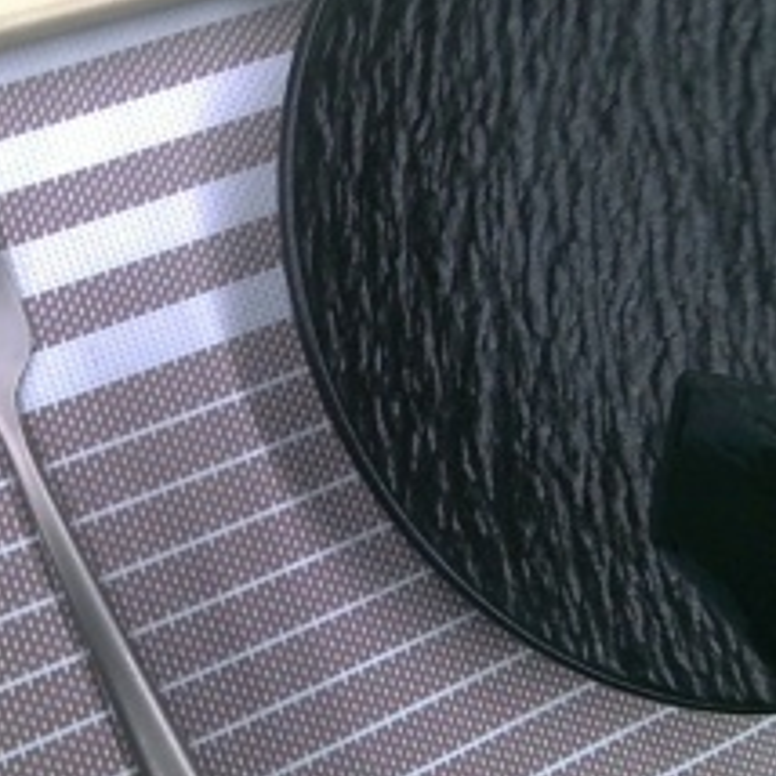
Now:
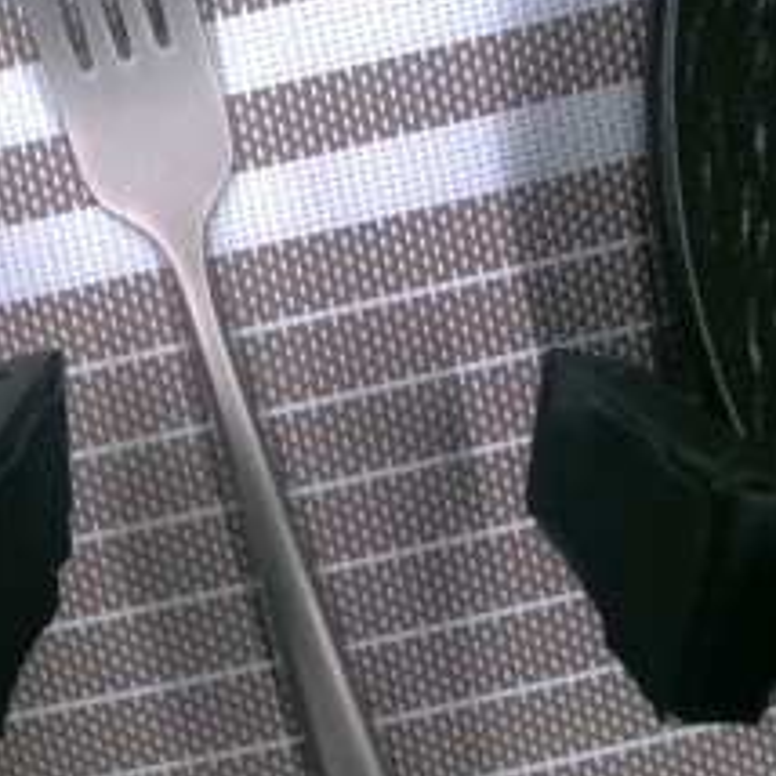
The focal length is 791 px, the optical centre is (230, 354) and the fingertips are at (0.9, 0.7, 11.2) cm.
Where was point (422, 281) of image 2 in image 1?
[177, 410]
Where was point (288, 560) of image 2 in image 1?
[106, 626]
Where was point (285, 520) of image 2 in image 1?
[101, 598]
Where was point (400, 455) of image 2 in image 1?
[180, 537]
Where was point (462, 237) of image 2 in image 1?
[201, 377]
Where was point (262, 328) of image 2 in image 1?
[67, 459]
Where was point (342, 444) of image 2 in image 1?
[137, 535]
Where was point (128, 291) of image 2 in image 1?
out of view
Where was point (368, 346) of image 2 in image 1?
[146, 462]
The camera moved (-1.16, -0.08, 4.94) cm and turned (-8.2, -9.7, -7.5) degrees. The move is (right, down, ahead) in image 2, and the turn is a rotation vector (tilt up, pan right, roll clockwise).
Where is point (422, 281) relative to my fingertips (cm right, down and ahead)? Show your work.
Match in image 1: (177, 410)
Lens distortion: small
Corrected for the turn = (177, 410) rotated by (8.2, 9.7, 7.5) degrees = (312, 298)
Disparity in x = 312 − 422 = -110 px
Pixels from centre = 312 − 230 = 82 px
Depth = (focal length × move right − pixels from centre × move ahead) / disparity = (791 × (-1.16) − 82 × 4.94) / (-110) = (-917.56 − 405.08) / (-110) = -1322.64 / (-110) = 12.0 cm
Right of the camera = (x − centre x) × depth / focal length = (422 − 230) × 12.0 / 791 = 2.9 cm
Down from the camera = (y − centre y) × depth / focal length = (281 − 354) × 12.0 / 791 = -1.1 cm
From the fingertips = (right, down, depth) − fingertips = (2.9, -1.1, 12.0) − (0.9, 0.7, 11.2) = (2.0, -1.8, 0.8) cm
Would closing now pinch that exact spot? maybe
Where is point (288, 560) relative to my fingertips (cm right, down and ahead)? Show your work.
Match in image 1: (106, 626)
Lens distortion: small
Corrected for the turn = (106, 626) rotated by (8.2, 9.7, 7.5) degrees = (217, 493)
Disparity in x = 217 − 288 = -71 px
Pixels from centre = 217 − 230 = -13 px
Depth = (focal length × move right − pixels from centre × move ahead) / disparity = (791 × (-1.16) − (-13) × 4.94) / (-71) = (-917.56 − (-64.22)) / (-71) = -853.34 / (-71) = 12.0 cm
Right of the camera = (x − centre x) × depth / focal length = (288 − 230) × 12.0 / 791 = 0.9 cm
Down from the camera = (y − centre y) × depth / focal length = (560 − 354) × 12.0 / 791 = 3.1 cm
From the fingertips = (right, down, depth) − fingertips = (0.9, 3.1, 12.0) − (0.9, 0.7, 11.2) = (0.0, 2.4, 0.8) cm
Would closing now pinch that exact spot? no
